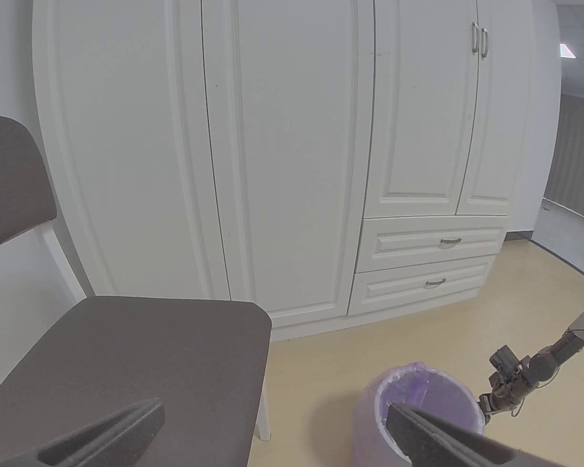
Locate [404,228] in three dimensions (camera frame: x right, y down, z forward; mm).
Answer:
(365, -25, 775)

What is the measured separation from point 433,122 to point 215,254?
733mm

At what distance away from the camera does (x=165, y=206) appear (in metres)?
0.556

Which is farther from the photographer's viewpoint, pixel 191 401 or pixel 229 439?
pixel 191 401

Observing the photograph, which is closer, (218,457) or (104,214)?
(218,457)

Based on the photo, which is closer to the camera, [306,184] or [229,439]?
[229,439]

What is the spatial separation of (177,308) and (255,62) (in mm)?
526

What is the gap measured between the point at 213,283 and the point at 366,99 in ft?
2.090

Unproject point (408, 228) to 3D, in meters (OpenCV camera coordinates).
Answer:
(0.379, -0.025, 0.779)

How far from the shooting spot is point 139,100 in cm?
45.6

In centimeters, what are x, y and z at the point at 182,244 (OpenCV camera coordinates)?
(-28.0, 2.1, 60.3)

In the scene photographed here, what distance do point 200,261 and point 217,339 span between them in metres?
0.384

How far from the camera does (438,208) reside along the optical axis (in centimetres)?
78.7

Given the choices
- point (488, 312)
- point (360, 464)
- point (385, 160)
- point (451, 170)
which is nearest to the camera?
point (360, 464)

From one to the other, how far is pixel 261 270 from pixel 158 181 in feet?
1.184

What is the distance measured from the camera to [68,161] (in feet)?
1.451

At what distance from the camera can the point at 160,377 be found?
0.223 metres

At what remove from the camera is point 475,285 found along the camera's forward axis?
3.414 ft

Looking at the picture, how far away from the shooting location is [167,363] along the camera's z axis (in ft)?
0.797

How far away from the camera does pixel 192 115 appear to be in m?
0.504

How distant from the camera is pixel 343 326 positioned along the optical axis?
89.5 centimetres

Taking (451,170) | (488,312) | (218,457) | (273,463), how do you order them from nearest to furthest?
(218,457) → (273,463) → (451,170) → (488,312)

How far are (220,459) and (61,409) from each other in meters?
0.199
